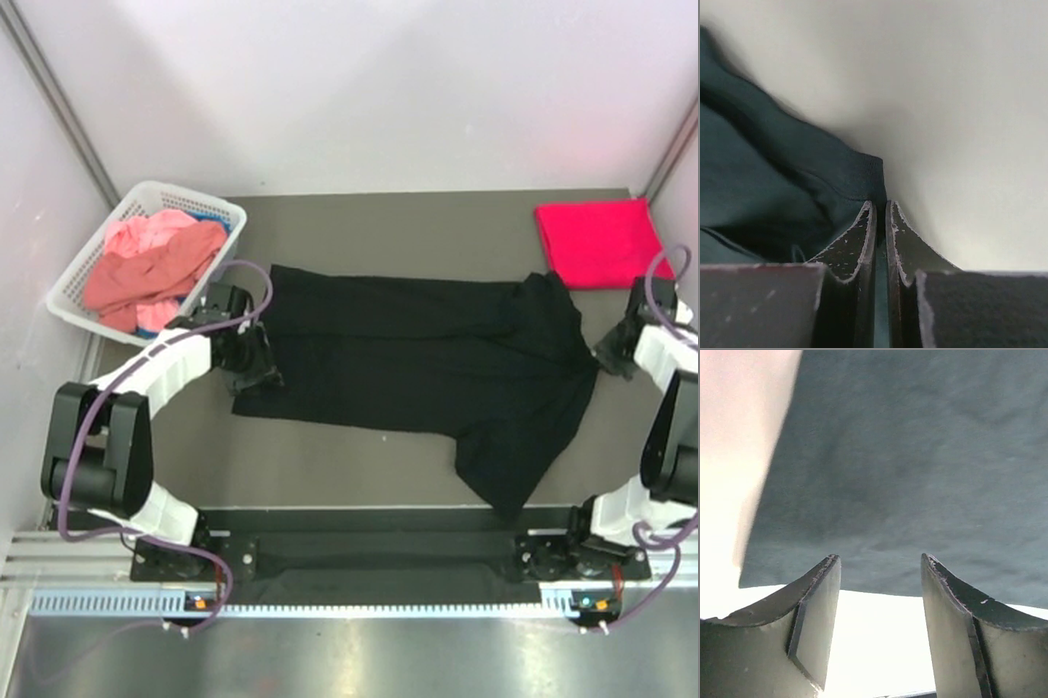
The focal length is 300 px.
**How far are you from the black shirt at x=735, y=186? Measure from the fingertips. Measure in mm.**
77

